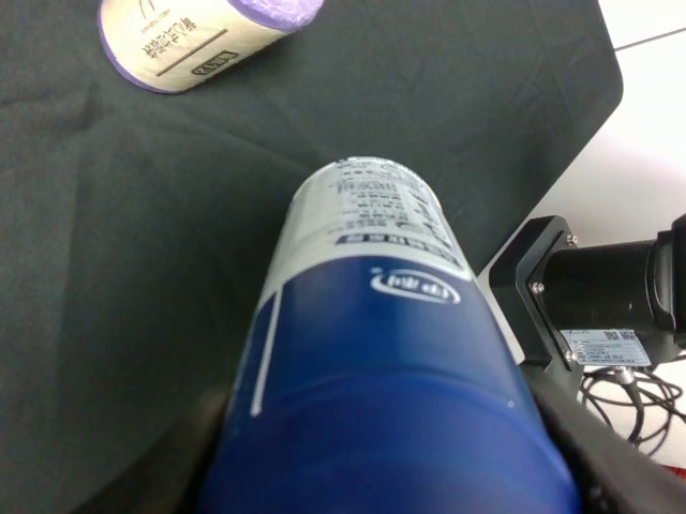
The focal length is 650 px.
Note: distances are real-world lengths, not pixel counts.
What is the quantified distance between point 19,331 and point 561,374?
354mm

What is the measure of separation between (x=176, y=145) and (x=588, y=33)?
46.3cm

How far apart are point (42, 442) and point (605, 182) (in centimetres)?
68.2

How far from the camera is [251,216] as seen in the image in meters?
0.338

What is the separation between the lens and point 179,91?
30.1cm

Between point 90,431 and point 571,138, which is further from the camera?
point 571,138

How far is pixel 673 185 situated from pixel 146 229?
2.077ft

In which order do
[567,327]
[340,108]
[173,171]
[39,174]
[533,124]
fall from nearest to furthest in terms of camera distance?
1. [39,174]
2. [173,171]
3. [340,108]
4. [567,327]
5. [533,124]

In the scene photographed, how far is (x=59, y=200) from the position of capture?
0.903 ft

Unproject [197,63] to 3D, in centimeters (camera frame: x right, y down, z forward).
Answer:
(-5.9, -7.8, 26.8)

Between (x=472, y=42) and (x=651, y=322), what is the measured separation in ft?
0.770

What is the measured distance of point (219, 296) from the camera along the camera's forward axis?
32.3 cm

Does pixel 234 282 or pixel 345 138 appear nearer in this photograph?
pixel 234 282

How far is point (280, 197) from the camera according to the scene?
351mm

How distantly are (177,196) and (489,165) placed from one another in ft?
0.873

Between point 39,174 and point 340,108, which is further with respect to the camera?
point 340,108

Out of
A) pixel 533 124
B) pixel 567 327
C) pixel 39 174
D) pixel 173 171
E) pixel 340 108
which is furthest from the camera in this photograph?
pixel 533 124

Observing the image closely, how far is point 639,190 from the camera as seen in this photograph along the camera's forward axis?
75.1 centimetres

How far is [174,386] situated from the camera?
30.6cm

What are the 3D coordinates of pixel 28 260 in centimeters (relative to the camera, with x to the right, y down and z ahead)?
(-12.8, 0.3, 26.8)

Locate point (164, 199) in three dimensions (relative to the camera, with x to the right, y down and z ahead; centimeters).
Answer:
(-8.3, -2.5, 30.4)

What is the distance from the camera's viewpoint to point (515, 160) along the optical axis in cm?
51.7

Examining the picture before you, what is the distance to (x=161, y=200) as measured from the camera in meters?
0.303
